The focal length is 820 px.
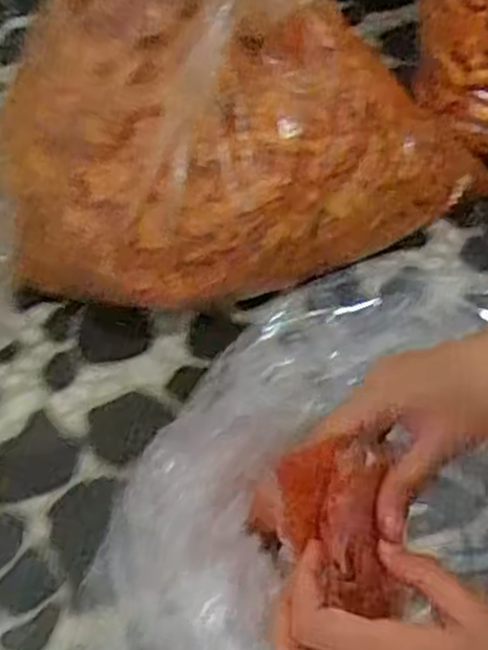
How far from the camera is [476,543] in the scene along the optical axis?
602mm

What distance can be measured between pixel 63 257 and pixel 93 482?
0.186 metres

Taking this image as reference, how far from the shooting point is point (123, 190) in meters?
0.591

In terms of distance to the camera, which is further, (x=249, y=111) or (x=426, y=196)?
(x=426, y=196)

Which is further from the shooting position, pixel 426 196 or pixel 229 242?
pixel 426 196

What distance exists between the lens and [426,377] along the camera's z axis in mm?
385

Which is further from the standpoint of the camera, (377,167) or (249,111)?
(377,167)

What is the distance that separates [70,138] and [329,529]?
0.362 meters

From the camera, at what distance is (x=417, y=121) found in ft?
2.329

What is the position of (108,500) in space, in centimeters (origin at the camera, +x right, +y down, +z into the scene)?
(-10.7, 13.8, 65.7)

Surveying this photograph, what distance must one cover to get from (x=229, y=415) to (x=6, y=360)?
27.2 centimetres

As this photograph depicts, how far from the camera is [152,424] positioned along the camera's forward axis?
68.8 cm

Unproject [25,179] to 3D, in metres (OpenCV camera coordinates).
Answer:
(-0.167, -0.112, 0.624)

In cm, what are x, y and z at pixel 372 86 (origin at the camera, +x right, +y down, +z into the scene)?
(10.3, -19.1, 64.6)

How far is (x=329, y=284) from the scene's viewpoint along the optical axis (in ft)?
2.281

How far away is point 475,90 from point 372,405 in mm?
463

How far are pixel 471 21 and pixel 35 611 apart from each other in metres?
0.603

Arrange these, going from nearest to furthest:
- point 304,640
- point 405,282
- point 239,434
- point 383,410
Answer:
point 304,640, point 383,410, point 239,434, point 405,282

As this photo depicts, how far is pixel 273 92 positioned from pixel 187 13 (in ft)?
0.315

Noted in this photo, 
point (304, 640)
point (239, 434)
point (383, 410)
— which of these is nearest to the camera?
point (304, 640)

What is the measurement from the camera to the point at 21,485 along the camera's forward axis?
673mm

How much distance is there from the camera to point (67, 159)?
0.602 m

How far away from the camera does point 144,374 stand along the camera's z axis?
72.4 centimetres
